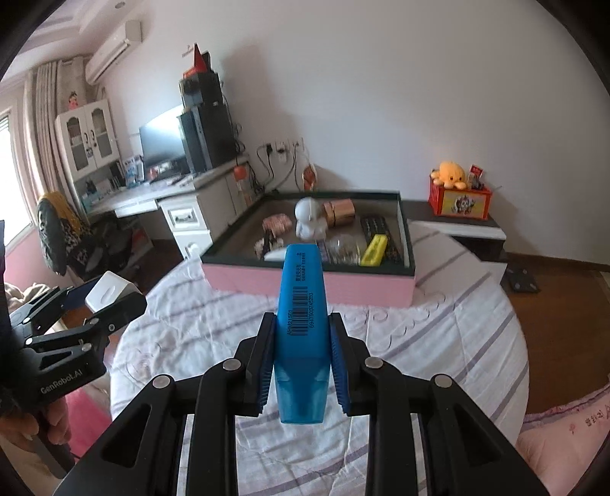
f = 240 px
### From the camera, how far is the orange plush toy seen at 453,173, in millimetres? Digits only.
891

### Compute the depth of the copper cylinder seen at 339,213 in camera coordinates. Measure in millimetres. Digits only.
395

### how far between the spot at 373,221 and the white figurine seen at 310,221
Measure in millimetres. Digits only.
109

### Which is farther away in this picture, the blue highlighter seen at 301,324 or the white figurine seen at 310,221?
white figurine

### Could you check if the adapter seen at 108,292 is closer to the camera than 50 mm? True or false?
false

### Less than 100 mm from the camera: is that where the pink box seen at 371,289 is? True or false?
false

### distance from camera to the spot at 242,401, in millimetres? Digits only.
61

### Now find how far the blue highlighter seen at 301,324 is from the orange plush toy seen at 453,173. Measure in millimetres. Digits only.
1164

